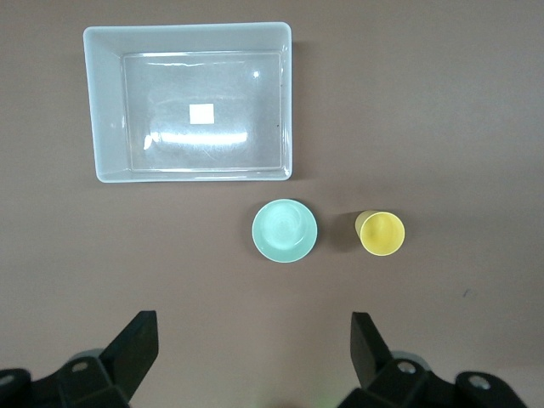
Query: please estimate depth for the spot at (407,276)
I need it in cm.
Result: The camera is 65.9 centimeters from the spot at (407,276).
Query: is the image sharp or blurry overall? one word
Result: Sharp
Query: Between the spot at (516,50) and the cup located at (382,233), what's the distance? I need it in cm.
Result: Estimated: 40.7 centimeters.
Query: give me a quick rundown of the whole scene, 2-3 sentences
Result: A clear rectangular plastic bin sits at the upper left on a plain surface, with a small turquoise bowl and a yellow cup below and to the right of it. Two black gripper parts show at the bottom edge. The containers all look empty.
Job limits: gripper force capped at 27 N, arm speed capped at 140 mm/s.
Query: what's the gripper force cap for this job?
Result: 27 N
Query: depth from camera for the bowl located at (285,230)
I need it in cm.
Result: The depth is 64.7 centimeters.
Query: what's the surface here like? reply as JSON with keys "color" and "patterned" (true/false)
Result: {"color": "grayish beige", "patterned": false}
